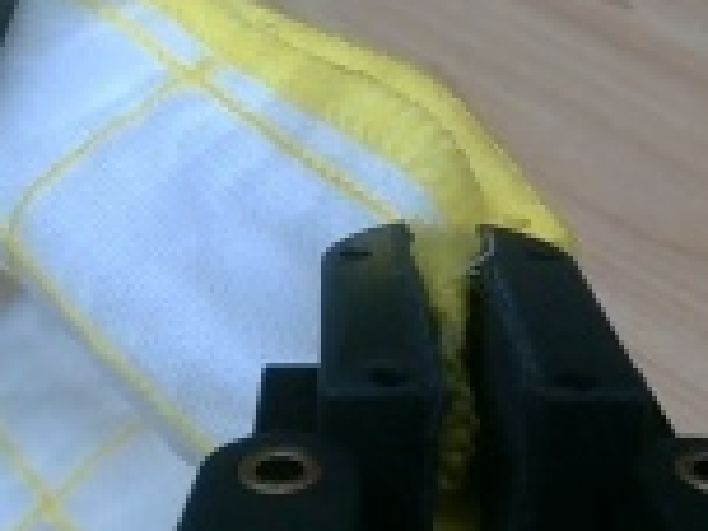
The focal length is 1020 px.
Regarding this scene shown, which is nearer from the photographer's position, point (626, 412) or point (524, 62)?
point (626, 412)

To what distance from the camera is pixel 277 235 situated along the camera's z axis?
0.336 feet

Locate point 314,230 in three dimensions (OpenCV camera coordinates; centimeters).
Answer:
(-0.4, -0.3, 10.1)

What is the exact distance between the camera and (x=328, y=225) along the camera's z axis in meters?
0.101

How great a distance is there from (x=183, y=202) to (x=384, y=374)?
1.79 inches

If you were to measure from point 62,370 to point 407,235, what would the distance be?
135mm

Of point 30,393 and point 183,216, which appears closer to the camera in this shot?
point 183,216

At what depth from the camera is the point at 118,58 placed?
133 mm

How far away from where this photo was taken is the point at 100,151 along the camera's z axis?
0.125 metres

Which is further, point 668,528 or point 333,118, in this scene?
point 333,118

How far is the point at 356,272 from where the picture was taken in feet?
0.293

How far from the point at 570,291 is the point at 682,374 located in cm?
13.5

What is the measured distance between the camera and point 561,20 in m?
0.287

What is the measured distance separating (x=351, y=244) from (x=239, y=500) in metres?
0.033

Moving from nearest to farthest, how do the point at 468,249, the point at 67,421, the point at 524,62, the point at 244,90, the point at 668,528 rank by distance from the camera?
the point at 668,528
the point at 468,249
the point at 244,90
the point at 67,421
the point at 524,62

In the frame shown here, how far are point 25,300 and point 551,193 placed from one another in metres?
0.125

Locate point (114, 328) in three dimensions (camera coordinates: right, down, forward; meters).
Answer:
(-0.026, 0.007, 0.111)

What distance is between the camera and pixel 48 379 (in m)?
0.210

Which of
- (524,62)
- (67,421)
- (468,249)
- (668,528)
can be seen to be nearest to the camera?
(668,528)

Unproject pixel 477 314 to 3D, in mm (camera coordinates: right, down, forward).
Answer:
(11, 4, 92)

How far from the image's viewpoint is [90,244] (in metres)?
0.117

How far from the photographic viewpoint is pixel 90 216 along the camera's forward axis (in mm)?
120

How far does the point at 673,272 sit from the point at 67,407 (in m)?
0.135
